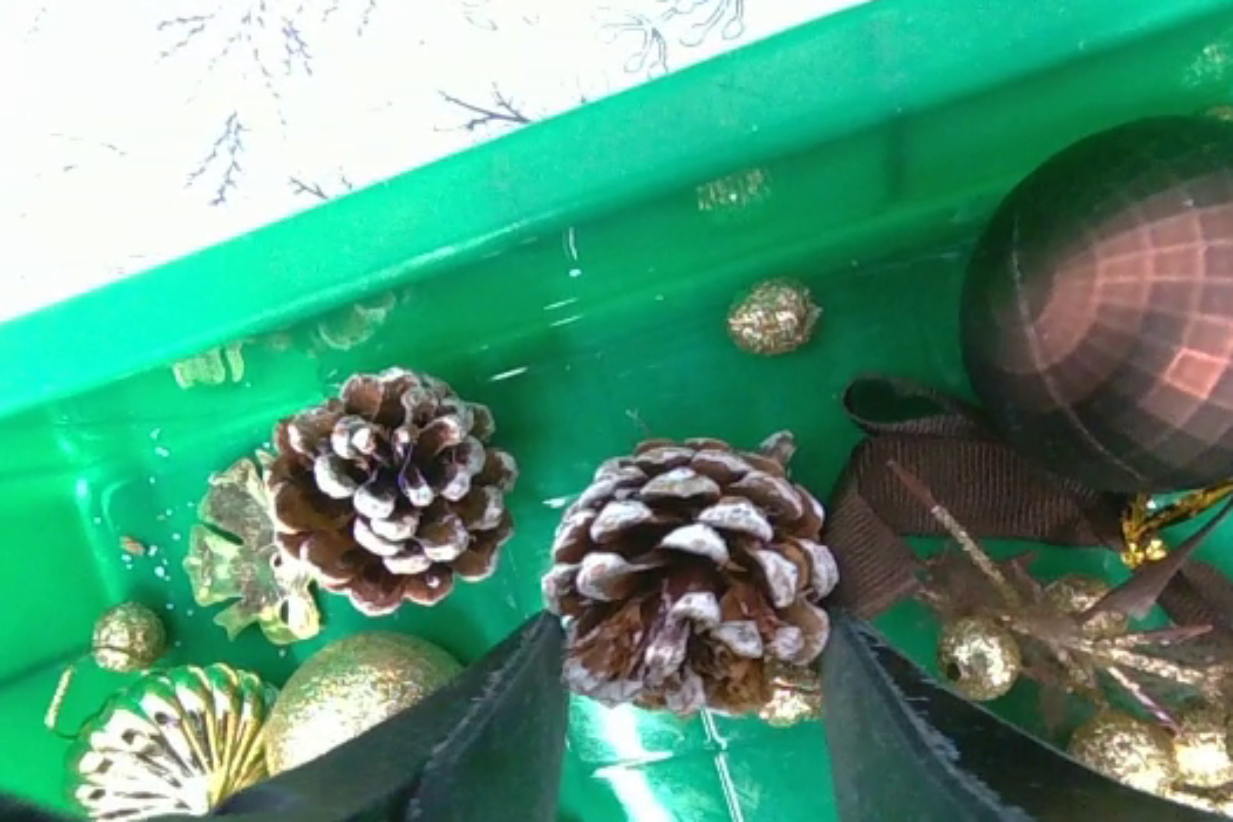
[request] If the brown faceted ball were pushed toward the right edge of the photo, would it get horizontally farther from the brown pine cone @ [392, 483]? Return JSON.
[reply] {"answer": "yes"}
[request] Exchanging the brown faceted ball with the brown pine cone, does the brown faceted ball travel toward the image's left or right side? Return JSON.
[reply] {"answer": "left"}
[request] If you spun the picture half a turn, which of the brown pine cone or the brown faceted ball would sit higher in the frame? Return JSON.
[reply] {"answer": "the brown pine cone"}
